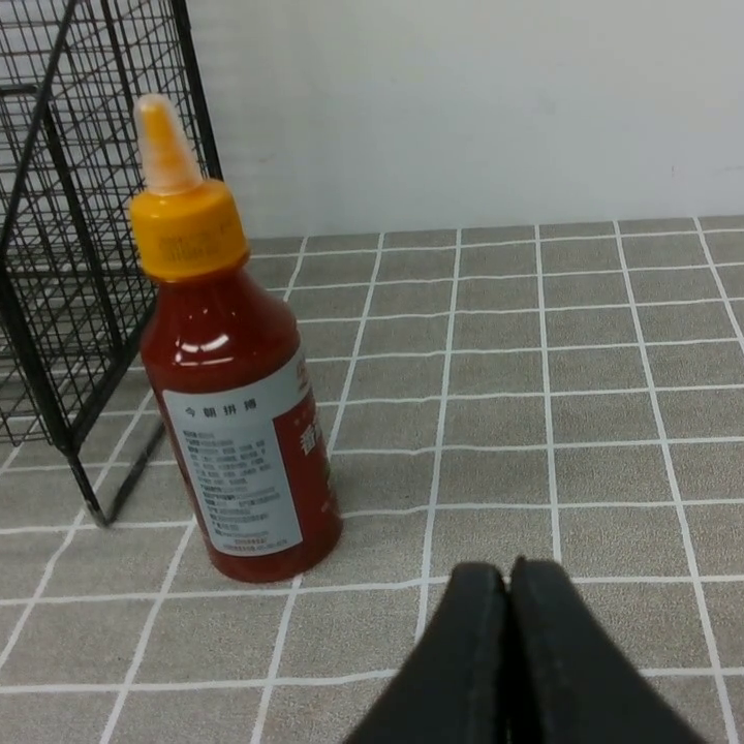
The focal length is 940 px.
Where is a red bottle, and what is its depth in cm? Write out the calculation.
Position in the image: (220, 344)
Opposite edges: (139, 102), (296, 572)
Size in the image = √((296 − 139)² + (572 − 102)²) = 496 px
True size ≈ 17.4 cm
Depth = focal length × true size ÷ size in the image = 940 × 17.4 ÷ 496 = 33.0 cm
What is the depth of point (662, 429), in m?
0.413
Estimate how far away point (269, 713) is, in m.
0.305
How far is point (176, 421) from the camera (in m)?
0.317
